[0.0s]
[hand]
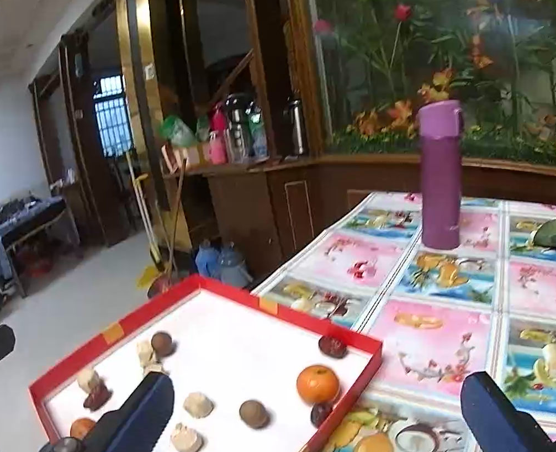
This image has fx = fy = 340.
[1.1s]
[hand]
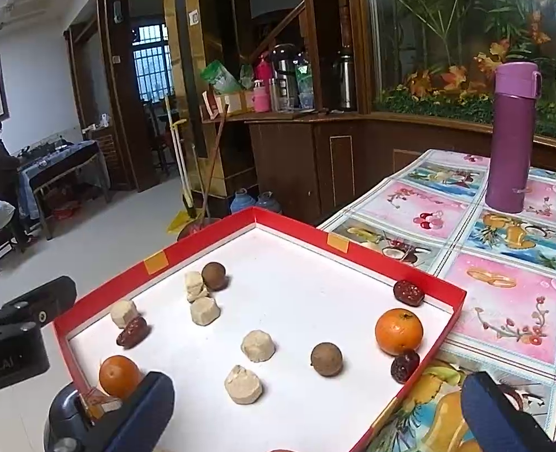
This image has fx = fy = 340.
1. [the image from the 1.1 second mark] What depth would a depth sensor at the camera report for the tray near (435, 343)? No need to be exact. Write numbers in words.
twenty centimetres
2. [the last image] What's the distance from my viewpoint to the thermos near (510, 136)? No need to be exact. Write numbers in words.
thirty-seven centimetres
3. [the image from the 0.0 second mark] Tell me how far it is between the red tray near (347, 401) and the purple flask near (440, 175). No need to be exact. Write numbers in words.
thirty-four centimetres
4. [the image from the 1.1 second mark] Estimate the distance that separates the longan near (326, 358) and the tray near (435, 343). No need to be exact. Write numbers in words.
seven centimetres
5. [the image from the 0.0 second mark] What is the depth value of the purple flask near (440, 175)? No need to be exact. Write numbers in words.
forty-four centimetres
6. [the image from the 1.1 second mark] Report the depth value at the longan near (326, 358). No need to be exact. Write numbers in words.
twenty-one centimetres
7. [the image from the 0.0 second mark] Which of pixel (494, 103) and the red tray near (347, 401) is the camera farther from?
pixel (494, 103)
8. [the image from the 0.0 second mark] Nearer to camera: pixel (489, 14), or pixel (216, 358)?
pixel (216, 358)
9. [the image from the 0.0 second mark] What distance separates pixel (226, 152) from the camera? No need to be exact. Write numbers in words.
one hundred eighty-six centimetres
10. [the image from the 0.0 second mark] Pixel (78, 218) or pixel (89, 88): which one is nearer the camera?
pixel (89, 88)
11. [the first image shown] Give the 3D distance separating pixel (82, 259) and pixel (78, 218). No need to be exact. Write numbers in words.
fifty-eight centimetres
